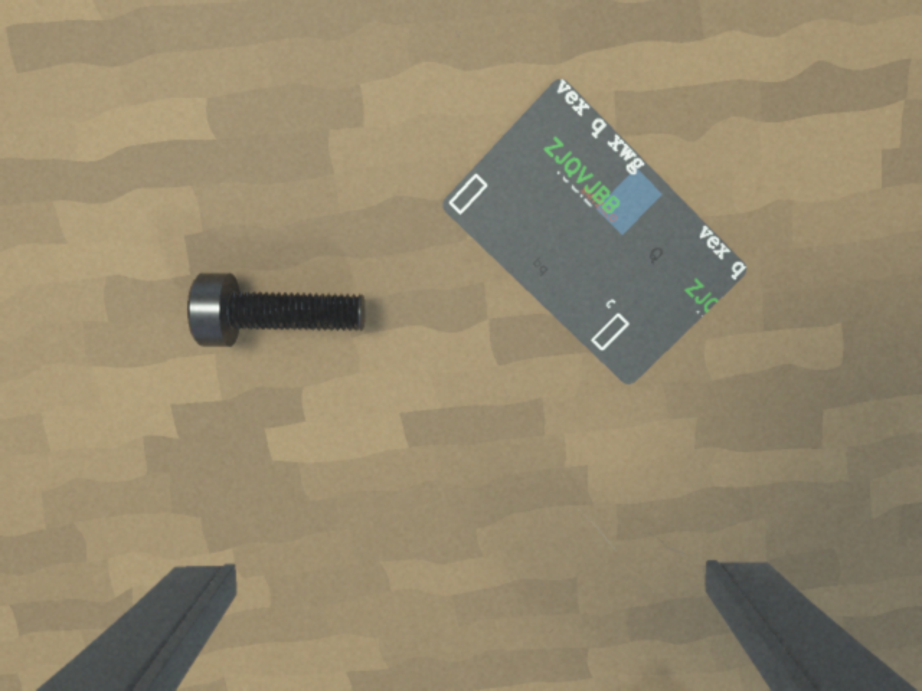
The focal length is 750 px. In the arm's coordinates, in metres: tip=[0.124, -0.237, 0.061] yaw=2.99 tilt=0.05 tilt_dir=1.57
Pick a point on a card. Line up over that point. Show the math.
Card: at (594, 233)
Going straight down, the gripper lands at: (464, 360)
Gap right in the picture ≈ 0.041 m
Gap up in the picture ≈ 0.041 m
Picture right, in the arm's axes = (cos(yaw), sin(yaw)) = (cos(2.99), sin(2.99)) = (-0.989, 0.151)
Picture up, in the arm's axes = (-sin(yaw), cos(yaw)) = (-0.151, -0.989)
Move = gap right · picture right + gap up · picture up = 0.041 · (-0.989, 0.151) + 0.041 · (-0.151, -0.989) = (-0.047, -0.034) m
Target = tip + move = (0.124, -0.237) + (-0.047, -0.034) = (0.077, -0.271) m
Distance to move = √((-0.047)² + (-0.034)²) = 0.058 m
Lined up before moving (within 0.02 m)? 0.058 ≥ 0.02, so no
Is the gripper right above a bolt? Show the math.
Bolt: at (235, 311)
Going straight down, the gripper lands at: (464, 360)
Gap right in the picture ≈ -0.069 m
Gap up in the picture ≈ 0.020 m
Picture right, in the arm's axes = (cos(yaw), sin(yaw)) = (cos(2.99), sin(2.99)) = (-0.989, 0.151)
Picture up, in the arm's axes = (-sin(yaw), cos(yaw)) = (-0.151, -0.989)
Move = gap right · picture right + gap up · picture up = -0.069 · (-0.989, 0.151) + 0.020 · (-0.151, -0.989) = (0.065, -0.030) m
Target = tip + move = (0.124, -0.237) + (0.065, -0.030) = (0.189, -0.267) m
Distance to move = √(0.065² + (-0.030)²) = 0.072 m
Lined up (within 0.02 m)? 0.072 ≥ 0.02, so no
